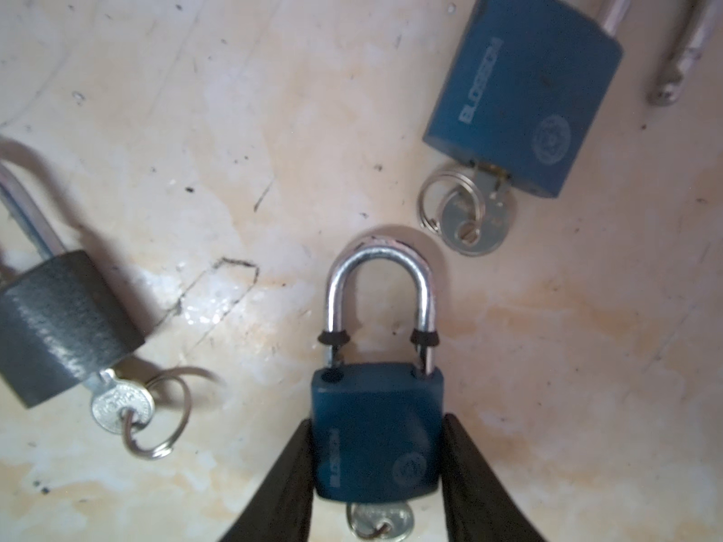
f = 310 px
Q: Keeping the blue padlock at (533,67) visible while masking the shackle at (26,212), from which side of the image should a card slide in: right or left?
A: Left.
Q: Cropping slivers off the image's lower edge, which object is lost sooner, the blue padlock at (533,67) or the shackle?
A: The shackle.
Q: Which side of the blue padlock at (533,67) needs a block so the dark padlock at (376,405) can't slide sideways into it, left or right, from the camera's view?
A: Left.
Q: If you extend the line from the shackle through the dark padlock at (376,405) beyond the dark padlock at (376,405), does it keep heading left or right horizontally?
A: Right.
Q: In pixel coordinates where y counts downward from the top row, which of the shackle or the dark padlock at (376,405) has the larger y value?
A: The dark padlock.
